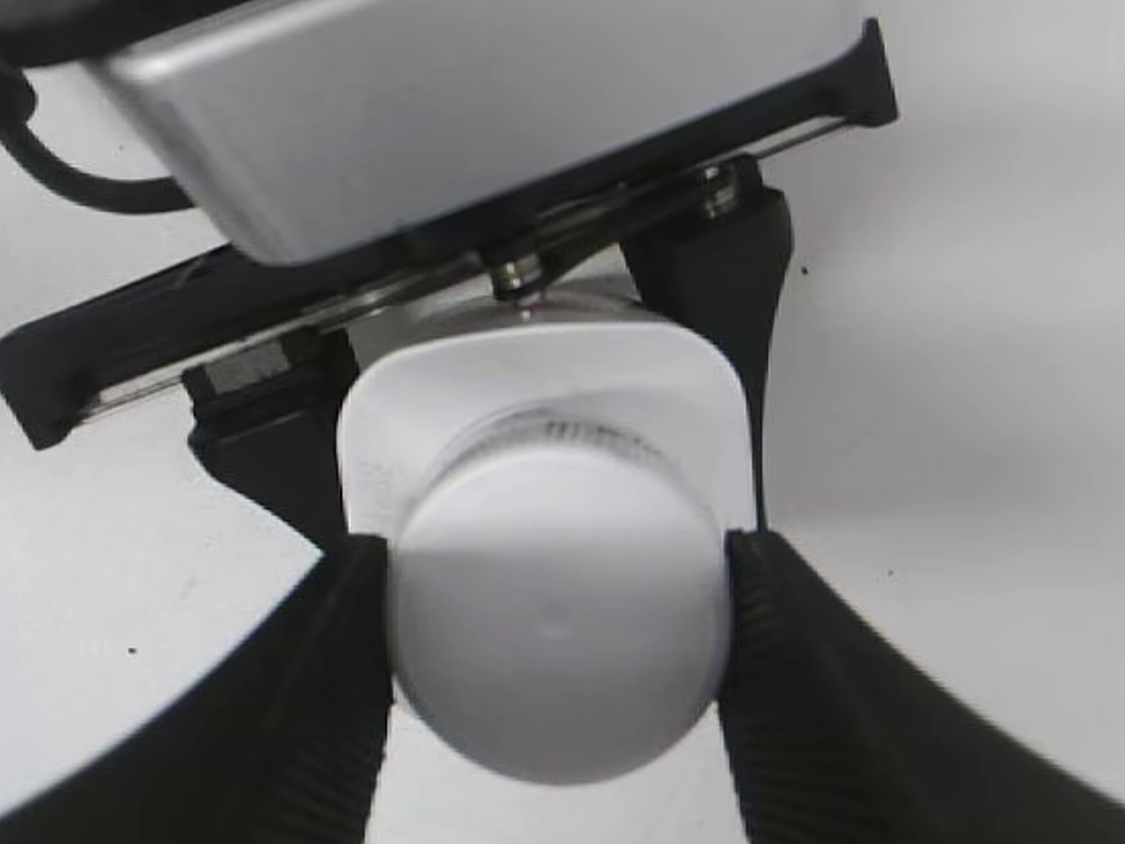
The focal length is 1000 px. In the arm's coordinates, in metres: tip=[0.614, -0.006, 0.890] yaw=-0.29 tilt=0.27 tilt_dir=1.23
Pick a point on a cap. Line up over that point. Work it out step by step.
Cap: at (549, 630)
Spot straight below the gripper: (559, 607)
Error right in the image ≈ -0.002 m
Error up in the image ≈ 0.003 m
Image right, in the arm's axes = (cos(yaw), sin(yaw)) = (cos(-0.29), sin(-0.29)) = (0.958, -0.286)
Image up, in the arm's axes = (-sin(yaw), cos(yaw)) = (0.286, 0.958)
Move = error right · image right + error up · image up = -0.002 · (0.958, -0.286) + 0.003 · (0.286, 0.958) = (-0.001, 0.003) m
Goal = tip + move = (0.614, -0.006) + (-0.001, 0.003) = (0.613, -0.003) m
Length of the move = √((-0.001)² + 0.003²) = 0.003 m
Lined up before moving (within 0.02 m)? 0.003 < 0.02, so yes
